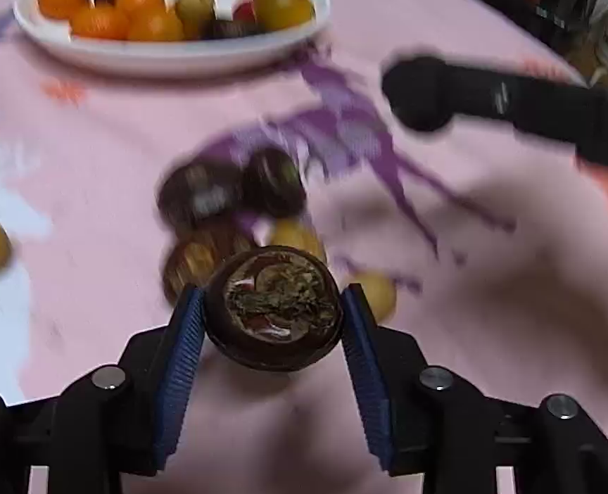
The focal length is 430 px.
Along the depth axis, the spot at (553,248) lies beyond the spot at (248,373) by 3 inches.
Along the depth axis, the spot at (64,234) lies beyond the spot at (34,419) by 4 inches.
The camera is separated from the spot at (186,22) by 9 inches.
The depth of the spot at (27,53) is 9 inches.
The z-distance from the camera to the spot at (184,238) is 7 inches.
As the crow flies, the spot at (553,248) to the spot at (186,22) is 10 inches.
